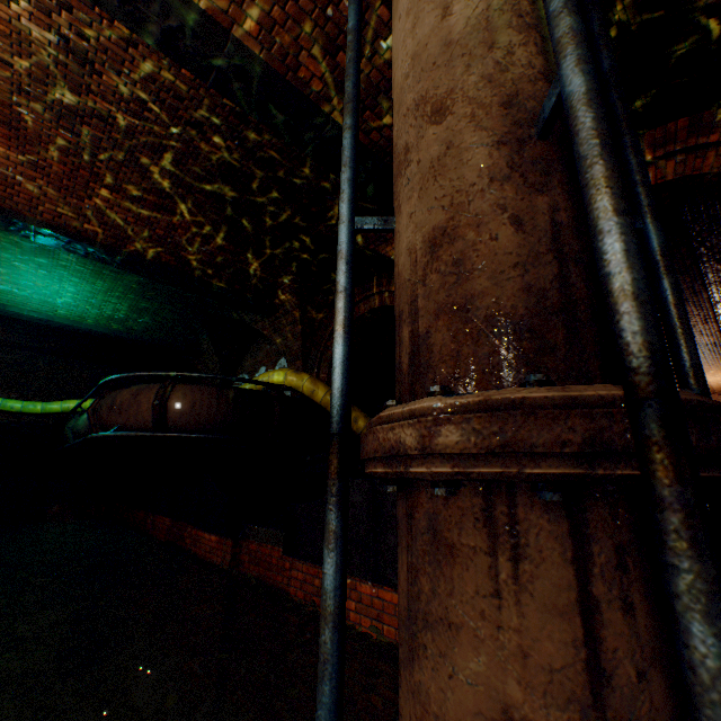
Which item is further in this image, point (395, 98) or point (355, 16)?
point (355, 16)

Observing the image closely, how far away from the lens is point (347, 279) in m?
1.73

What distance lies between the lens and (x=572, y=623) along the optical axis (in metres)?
0.90

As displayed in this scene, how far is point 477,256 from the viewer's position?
4.23ft

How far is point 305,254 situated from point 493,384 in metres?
7.10

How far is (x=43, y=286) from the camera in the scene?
909cm

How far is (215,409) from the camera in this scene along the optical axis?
6477 mm

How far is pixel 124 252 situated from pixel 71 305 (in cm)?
435

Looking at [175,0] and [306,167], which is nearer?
[175,0]

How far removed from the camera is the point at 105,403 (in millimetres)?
6898

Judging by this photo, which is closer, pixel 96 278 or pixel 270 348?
pixel 96 278

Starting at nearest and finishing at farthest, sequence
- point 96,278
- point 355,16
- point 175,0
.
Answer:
point 355,16 → point 175,0 → point 96,278

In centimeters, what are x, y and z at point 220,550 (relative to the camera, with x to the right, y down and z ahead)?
(-246, 333, 632)

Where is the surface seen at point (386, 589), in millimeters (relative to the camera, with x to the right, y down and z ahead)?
(264, 2288, 3598)

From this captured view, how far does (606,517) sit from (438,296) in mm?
840

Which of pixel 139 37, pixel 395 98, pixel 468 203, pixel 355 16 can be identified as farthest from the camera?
pixel 139 37

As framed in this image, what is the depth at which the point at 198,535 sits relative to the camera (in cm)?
711

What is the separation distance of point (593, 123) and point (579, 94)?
122 millimetres

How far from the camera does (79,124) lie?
16.1 feet

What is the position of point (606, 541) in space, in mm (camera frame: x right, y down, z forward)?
(636, 468, 932)

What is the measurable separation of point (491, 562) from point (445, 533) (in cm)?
15

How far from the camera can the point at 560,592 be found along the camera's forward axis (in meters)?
0.92

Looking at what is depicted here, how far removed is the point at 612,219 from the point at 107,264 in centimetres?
876
